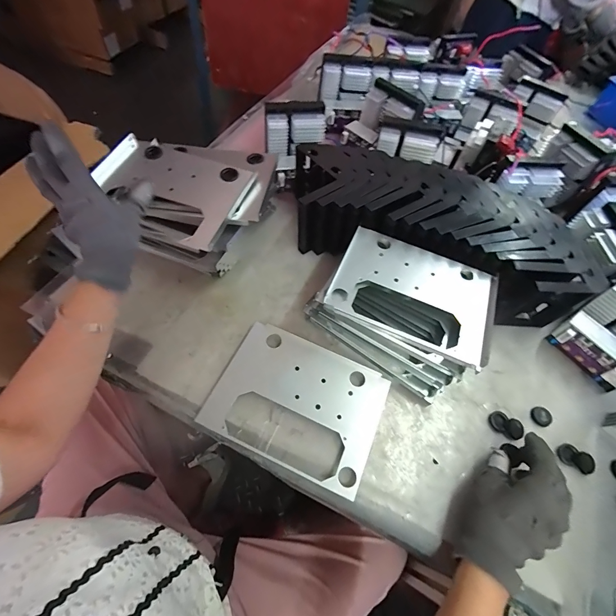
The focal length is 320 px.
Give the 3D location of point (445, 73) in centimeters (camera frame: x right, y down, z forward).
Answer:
(28.5, -48.7, 67.0)

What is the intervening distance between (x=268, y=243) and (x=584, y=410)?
513 mm

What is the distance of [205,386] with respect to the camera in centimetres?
40.3

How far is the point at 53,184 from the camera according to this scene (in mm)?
338

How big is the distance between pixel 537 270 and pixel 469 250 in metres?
0.086

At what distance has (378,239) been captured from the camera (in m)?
0.457

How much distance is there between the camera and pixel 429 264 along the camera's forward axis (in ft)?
1.457

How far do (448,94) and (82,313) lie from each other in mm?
796

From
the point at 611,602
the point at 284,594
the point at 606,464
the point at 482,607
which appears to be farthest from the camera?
the point at 284,594

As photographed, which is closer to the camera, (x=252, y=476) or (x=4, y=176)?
(x=4, y=176)

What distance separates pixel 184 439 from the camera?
100.2 cm

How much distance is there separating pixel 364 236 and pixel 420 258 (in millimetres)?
83

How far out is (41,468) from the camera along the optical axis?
1.049 ft

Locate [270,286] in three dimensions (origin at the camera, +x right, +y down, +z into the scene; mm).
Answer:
(-57, -33, 493)

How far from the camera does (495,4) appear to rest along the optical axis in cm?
98.4

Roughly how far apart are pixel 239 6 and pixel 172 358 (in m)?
1.209

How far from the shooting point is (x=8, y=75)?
33.10 inches

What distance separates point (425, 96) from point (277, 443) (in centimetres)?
74.2

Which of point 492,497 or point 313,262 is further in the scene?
point 313,262

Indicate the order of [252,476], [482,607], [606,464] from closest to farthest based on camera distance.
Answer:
[482,607]
[606,464]
[252,476]

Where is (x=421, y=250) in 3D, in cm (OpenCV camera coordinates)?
(16.1, -8.1, 45.7)

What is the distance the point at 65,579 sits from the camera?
22.8 centimetres

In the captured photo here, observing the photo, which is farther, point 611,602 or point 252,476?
point 252,476
